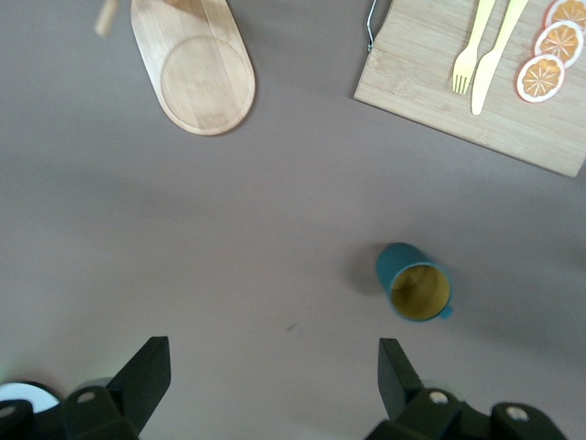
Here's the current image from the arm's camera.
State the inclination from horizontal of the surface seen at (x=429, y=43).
0 degrees.
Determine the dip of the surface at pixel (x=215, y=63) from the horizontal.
0 degrees.
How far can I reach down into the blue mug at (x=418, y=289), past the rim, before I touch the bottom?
9 cm.
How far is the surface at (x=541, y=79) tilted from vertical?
86 degrees.
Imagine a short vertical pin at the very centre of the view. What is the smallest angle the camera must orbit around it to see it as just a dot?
13 degrees.
